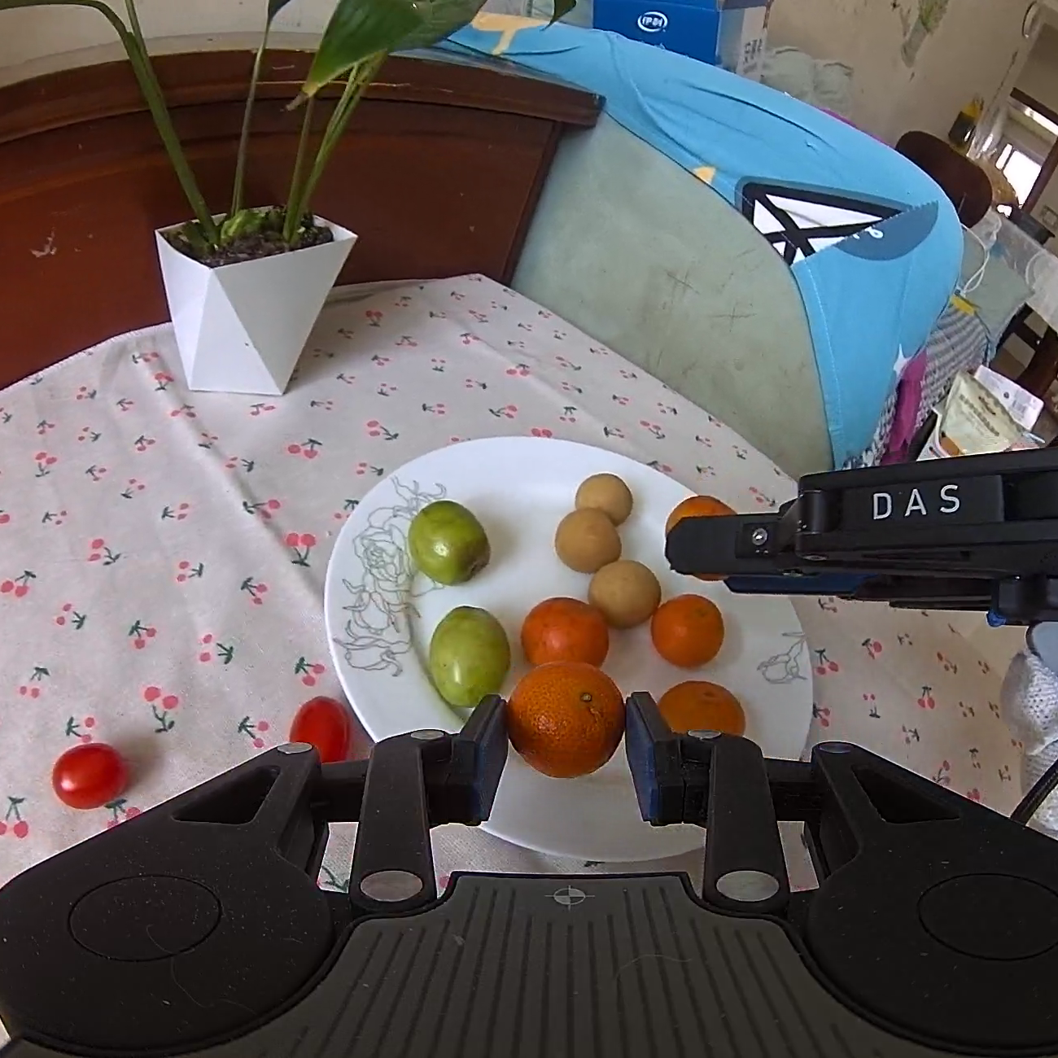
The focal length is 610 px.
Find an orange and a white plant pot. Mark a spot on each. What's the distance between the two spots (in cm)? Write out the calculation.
Orange: pixel (567, 710), depth ≈ 13.6 cm
White plant pot: pixel (242, 321), depth ≈ 24.2 cm
Offset across the image ≈ 21.5 cm
Depth offset = 24.2 - 13.6 = 10.6 cm
Total distance = sqrt(offset across the image^2 + depth offset^2) = sqrt(21.5^2 + 10.6^2) = 24.0 cm
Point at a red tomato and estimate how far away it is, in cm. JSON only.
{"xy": [88, 773], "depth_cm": 12.9}
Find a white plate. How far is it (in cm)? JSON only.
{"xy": [518, 483], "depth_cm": 28.6}
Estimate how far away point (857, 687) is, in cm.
28.0
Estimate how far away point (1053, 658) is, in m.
0.12
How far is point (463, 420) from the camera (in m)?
0.32
